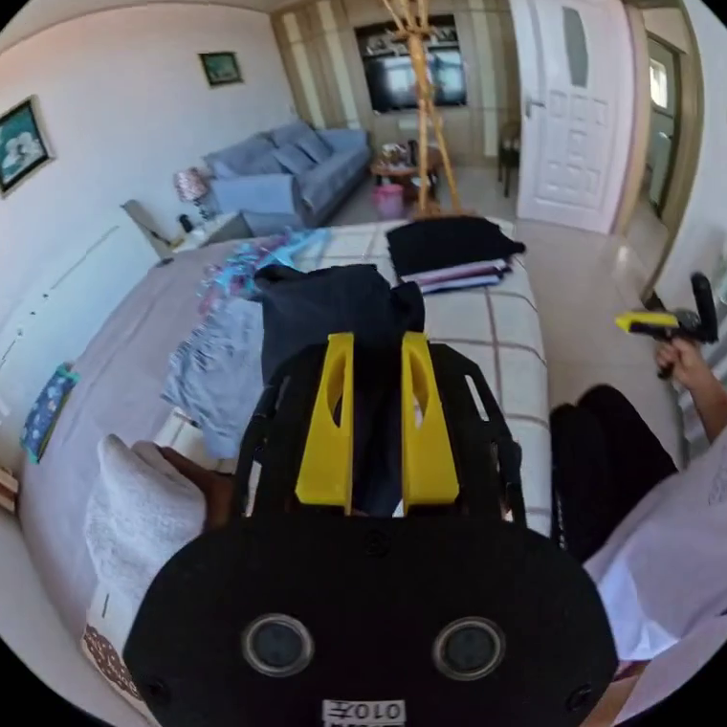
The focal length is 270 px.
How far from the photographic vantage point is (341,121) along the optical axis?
268.3cm

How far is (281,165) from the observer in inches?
85.54

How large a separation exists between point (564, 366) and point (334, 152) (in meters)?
3.382

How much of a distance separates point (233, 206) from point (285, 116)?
1.924 meters

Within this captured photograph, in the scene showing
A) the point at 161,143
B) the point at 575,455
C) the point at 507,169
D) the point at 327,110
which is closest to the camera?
the point at 575,455

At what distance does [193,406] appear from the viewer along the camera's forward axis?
0.470 metres

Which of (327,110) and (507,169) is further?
(327,110)

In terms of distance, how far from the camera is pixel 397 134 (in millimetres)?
2720

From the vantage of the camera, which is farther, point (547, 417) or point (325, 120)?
point (325, 120)

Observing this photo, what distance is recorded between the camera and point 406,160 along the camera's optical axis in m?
1.978

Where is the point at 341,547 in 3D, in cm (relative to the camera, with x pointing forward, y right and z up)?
(5.0, -0.5, -3.9)

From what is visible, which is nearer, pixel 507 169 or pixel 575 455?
pixel 575 455

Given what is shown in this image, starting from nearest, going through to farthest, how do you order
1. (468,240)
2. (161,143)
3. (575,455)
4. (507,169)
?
(575,455)
(468,240)
(161,143)
(507,169)

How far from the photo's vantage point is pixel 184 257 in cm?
139.9

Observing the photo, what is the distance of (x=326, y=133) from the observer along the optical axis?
264.6 cm

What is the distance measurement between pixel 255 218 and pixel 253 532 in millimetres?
2393

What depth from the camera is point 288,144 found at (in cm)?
228.1

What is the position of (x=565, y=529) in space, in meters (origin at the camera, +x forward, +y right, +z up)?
(0.360, 0.370, -0.318)

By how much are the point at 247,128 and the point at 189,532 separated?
11.142 feet

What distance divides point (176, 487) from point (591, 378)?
159.1 centimetres

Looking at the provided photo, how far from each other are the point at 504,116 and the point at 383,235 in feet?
10.571

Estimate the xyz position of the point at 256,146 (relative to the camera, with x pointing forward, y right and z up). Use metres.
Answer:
(2.018, -1.093, 2.150)

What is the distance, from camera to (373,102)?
2415 mm
